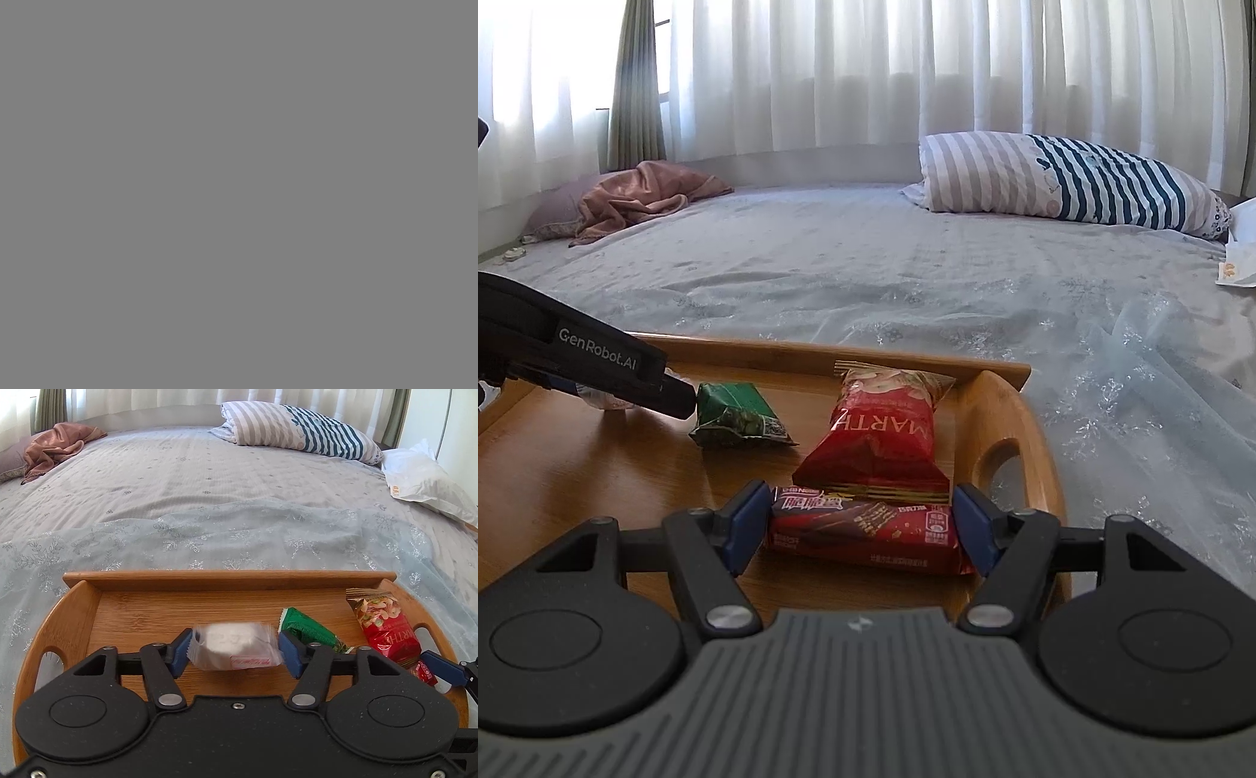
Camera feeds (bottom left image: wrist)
farther object (the green packet at 306,630 | the wooden tray at 227,579): The wooden tray.
the white wrapped cake at 235,645 distance to camera: 13.8 cm.
depth excess of the point at 384,411 over the point at 138,760: 99.9 cm.
viewer distance to the point at 162,533: 25.9 cm.
the point at 245,403 depth from viewpoint: 83.6 cm.
